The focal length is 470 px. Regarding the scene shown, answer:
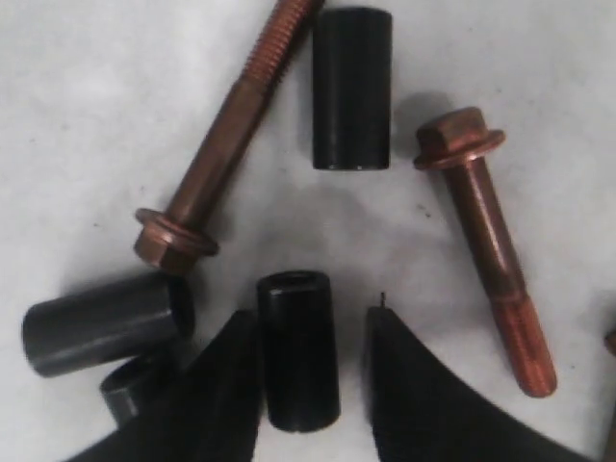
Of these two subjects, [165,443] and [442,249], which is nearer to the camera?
[165,443]

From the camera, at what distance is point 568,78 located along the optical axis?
12.8cm

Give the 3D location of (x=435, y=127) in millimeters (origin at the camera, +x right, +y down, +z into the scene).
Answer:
(29, -19, 110)

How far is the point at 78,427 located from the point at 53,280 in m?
0.04

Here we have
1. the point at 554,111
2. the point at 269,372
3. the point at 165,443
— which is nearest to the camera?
the point at 165,443

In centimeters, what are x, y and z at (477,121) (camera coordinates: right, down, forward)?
(3.9, -2.0, 10.9)

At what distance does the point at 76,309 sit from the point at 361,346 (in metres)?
0.07

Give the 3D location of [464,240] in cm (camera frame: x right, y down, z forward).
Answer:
(4.3, 0.8, 13.1)

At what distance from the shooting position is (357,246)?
0.435 feet

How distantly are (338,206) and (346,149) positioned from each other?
0.084 ft

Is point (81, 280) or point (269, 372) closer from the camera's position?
point (269, 372)

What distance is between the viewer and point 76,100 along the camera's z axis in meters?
0.13

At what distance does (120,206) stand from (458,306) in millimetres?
98

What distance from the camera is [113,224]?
132 mm

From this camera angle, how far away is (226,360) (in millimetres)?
88

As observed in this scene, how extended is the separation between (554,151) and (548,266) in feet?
0.10

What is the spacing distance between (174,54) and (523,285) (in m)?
0.11

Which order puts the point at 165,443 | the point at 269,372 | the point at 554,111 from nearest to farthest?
the point at 165,443 → the point at 269,372 → the point at 554,111

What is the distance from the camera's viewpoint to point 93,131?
130 millimetres

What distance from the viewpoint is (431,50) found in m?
0.13

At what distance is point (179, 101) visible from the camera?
5.06 inches

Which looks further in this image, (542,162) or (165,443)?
(542,162)

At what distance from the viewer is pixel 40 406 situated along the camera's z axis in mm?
137
